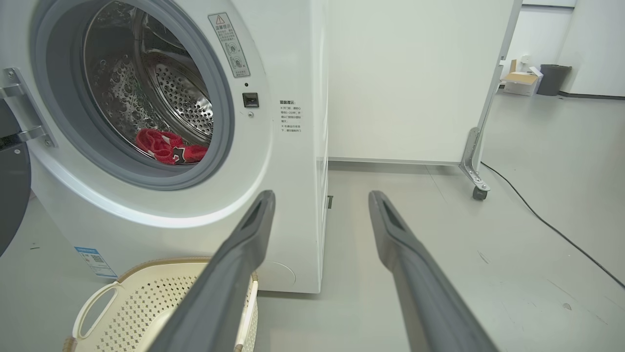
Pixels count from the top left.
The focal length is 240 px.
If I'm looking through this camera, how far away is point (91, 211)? It's 17.3 in away.
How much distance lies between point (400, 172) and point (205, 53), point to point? They're about 34.8 in apart.
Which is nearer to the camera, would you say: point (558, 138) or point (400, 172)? It's point (400, 172).
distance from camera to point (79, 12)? 12.4 in or so.
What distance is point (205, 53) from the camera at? 11.7 in.
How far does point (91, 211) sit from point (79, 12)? It's about 13.1 in.
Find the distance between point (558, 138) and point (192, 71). I'd say 72.1 in.
